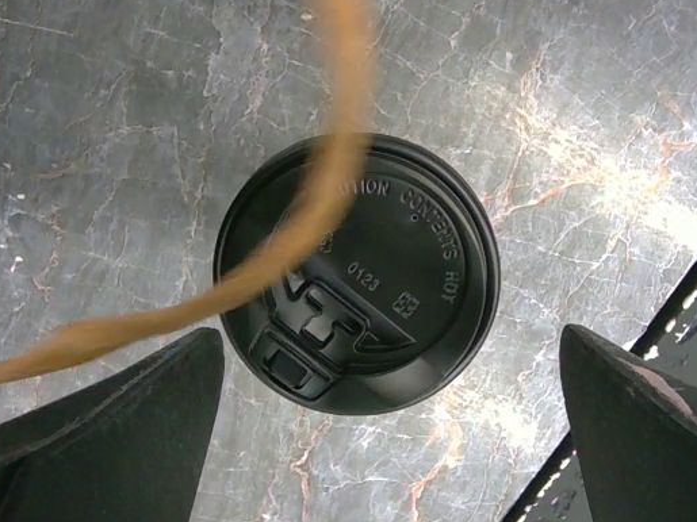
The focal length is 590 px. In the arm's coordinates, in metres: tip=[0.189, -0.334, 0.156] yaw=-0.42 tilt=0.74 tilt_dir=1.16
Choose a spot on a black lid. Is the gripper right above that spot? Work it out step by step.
Black lid: at (356, 338)
Where the gripper would land: (390, 317)
Gap right in the image ≈ -0.010 m
Gap up in the image ≈ -0.007 m
Image right, in the arm's axes = (cos(yaw), sin(yaw)) = (cos(-0.42), sin(-0.42)) = (0.913, -0.408)
Image up, in the arm's axes = (-sin(yaw), cos(yaw)) = (0.408, 0.913)
Move = gap right × image right + gap up × image up = -0.010 × (0.913, -0.408) + (-0.007) × (0.408, 0.913) = (-0.012, -0.002) m
New position = tip + move = (0.189, -0.334) + (-0.012, -0.002) = (0.177, -0.336) m
Distance to move = √((-0.012)² + (-0.002)²) = 0.012 m
Lined up (within 0.02 m)? 0.012 < 0.02, so yes
